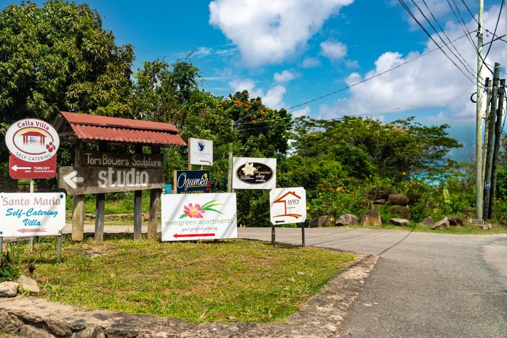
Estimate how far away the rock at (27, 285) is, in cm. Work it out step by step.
Edges: (17, 281), (40, 290)
True span ≈ 28.8 cm
Span in the image = √((40 − 17)² + (290 − 281)²) = 25 px
Focal length ≈ 420 px
Depth = focal length × true span / span in the image = 420 × 28.8 / 25 = 483.8 cm
